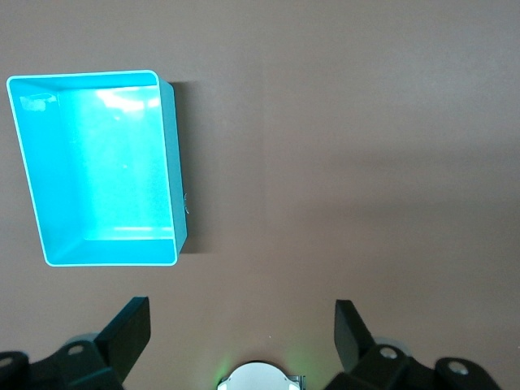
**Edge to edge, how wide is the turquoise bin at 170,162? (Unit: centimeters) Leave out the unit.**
25.8

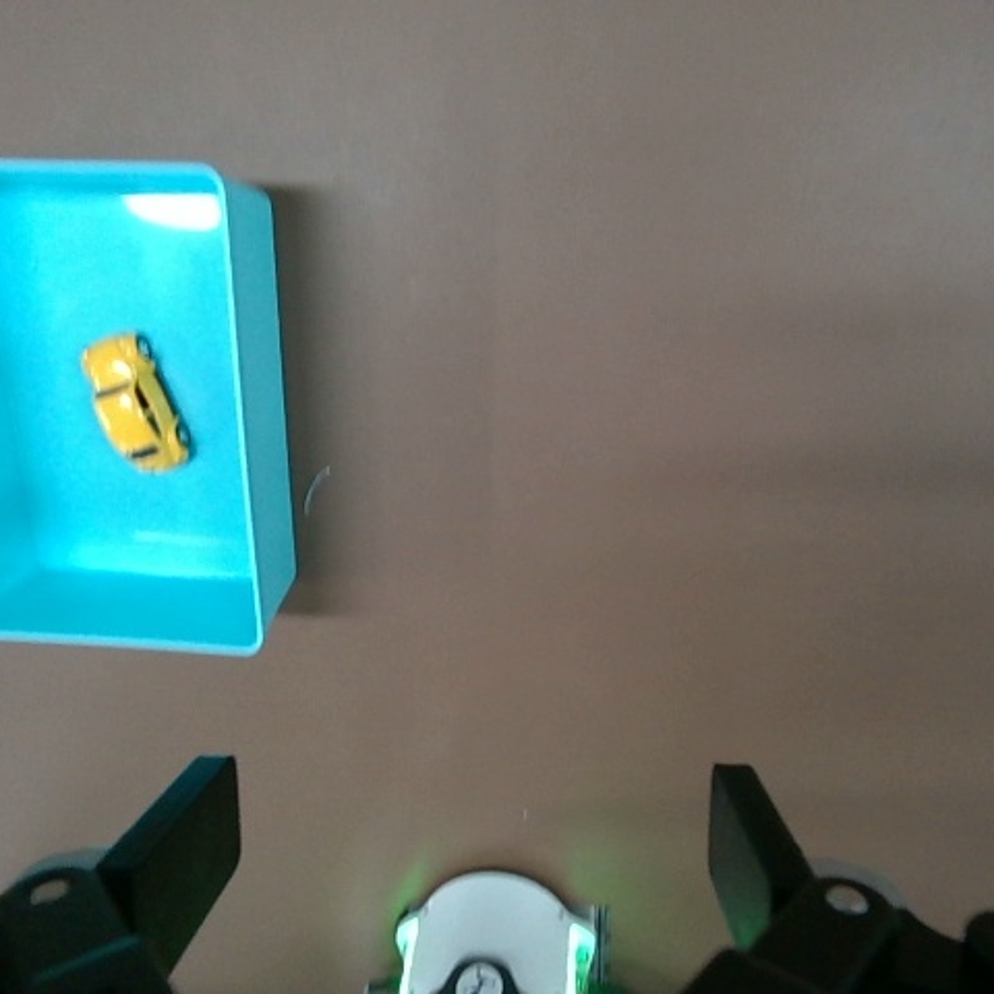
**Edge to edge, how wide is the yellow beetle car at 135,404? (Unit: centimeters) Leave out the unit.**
4.9

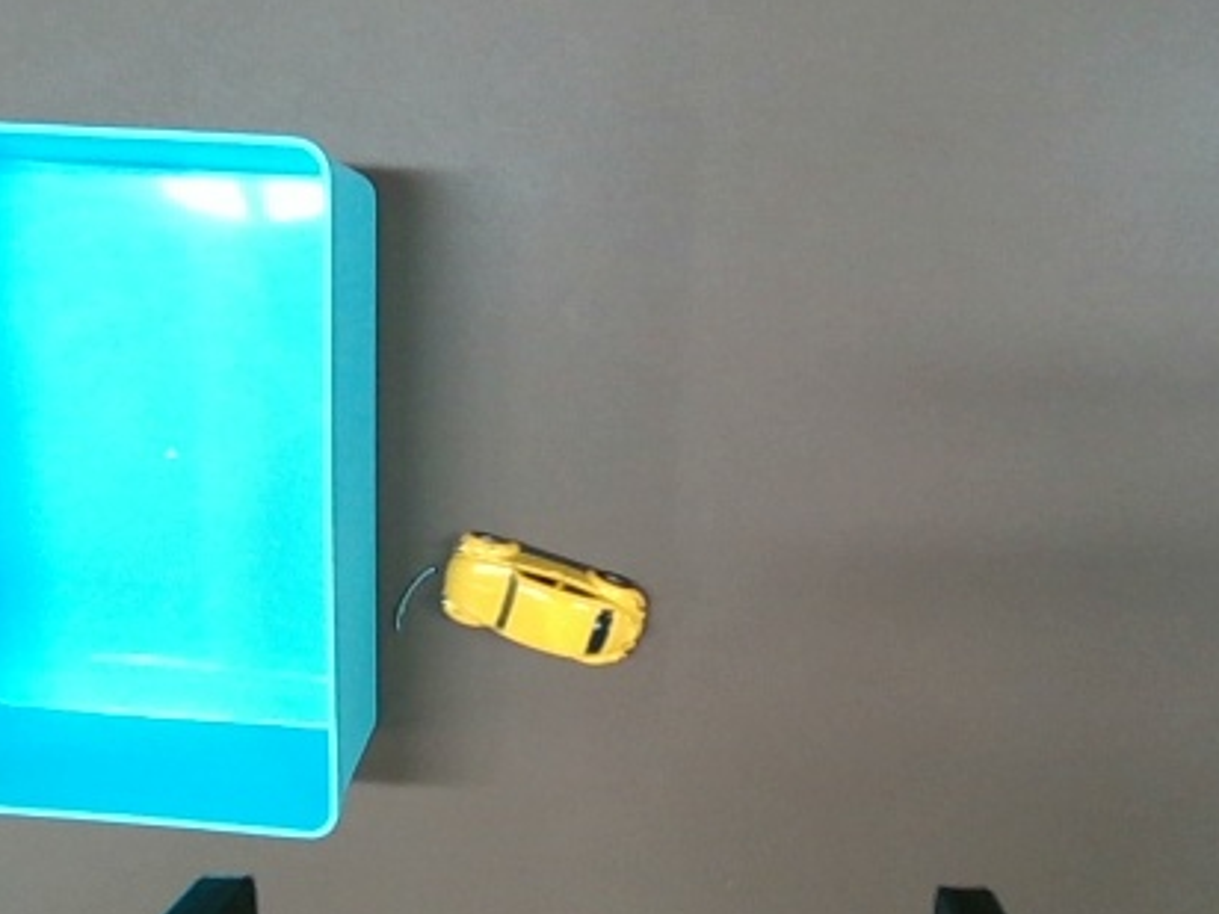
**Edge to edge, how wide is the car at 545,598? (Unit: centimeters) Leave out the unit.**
4.9

